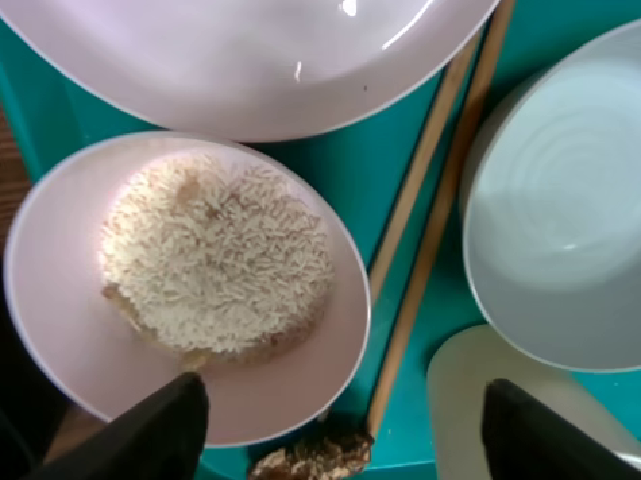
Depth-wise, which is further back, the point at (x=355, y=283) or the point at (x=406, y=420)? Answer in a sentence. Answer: I think the point at (x=406, y=420).
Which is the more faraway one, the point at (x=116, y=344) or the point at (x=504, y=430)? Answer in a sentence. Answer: I think the point at (x=116, y=344).
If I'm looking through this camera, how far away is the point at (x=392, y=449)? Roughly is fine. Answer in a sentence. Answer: I'd say 23 cm.
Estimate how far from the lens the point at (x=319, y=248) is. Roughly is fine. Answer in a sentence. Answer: The depth is 18 cm.
